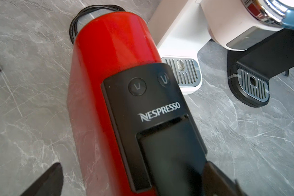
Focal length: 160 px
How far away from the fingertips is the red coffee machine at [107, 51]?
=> 83 mm
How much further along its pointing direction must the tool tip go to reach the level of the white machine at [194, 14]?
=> 237 mm
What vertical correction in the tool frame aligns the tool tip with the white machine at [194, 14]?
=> up by 59 mm
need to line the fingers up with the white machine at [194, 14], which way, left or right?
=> right
